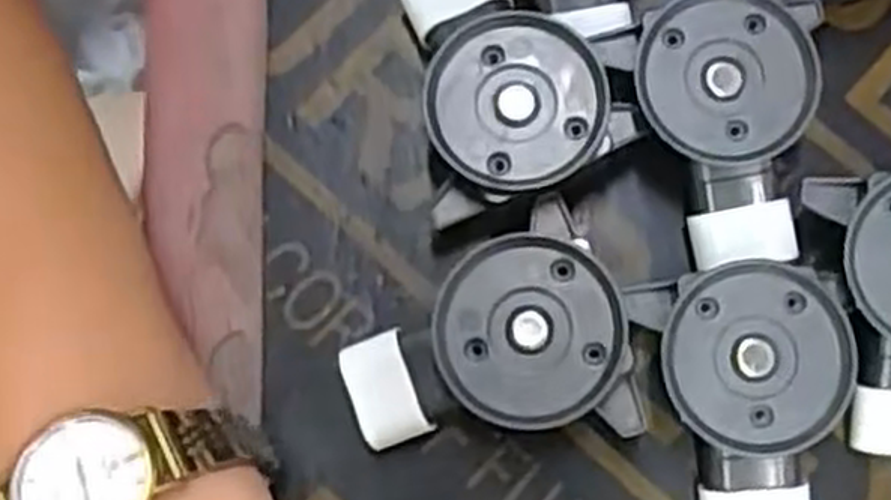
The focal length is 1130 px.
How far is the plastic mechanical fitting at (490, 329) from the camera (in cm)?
26.5
